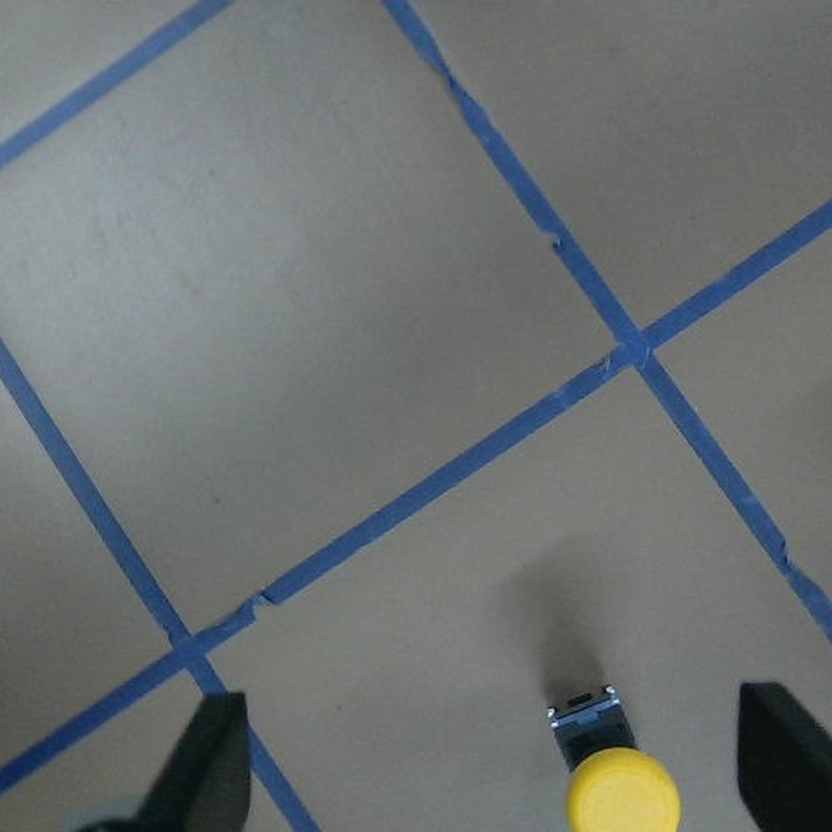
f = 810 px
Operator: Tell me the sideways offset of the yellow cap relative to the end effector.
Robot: Right: 0.055 m.
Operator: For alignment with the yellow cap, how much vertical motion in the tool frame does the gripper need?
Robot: Down: 0.085 m.
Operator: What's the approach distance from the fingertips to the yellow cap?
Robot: 0.109 m.
